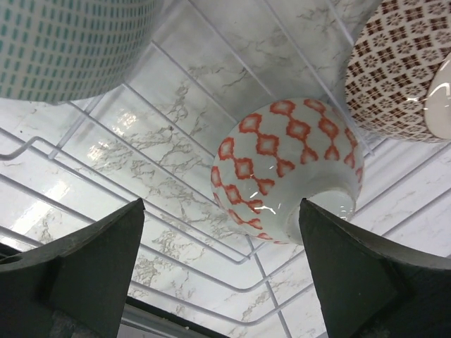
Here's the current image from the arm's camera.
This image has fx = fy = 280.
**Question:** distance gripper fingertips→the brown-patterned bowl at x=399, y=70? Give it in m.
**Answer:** approx. 0.125 m

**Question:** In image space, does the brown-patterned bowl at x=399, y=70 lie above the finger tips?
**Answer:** yes

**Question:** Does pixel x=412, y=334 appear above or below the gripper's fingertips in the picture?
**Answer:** below

